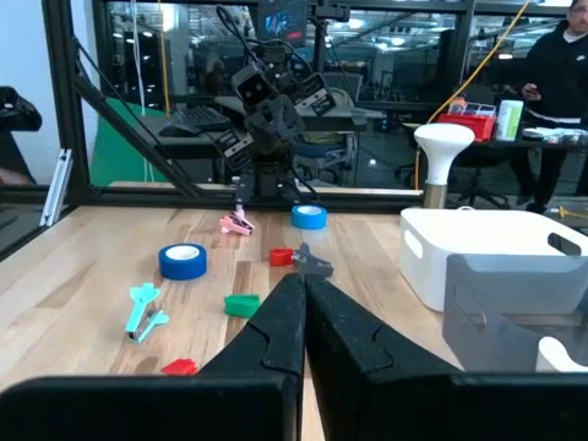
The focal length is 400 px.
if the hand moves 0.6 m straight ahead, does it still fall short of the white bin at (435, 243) No
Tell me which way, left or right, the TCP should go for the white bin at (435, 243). right
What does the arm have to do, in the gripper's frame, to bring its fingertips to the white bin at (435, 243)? Right: 0.168 m; down: 0.116 m; forward: 0.295 m
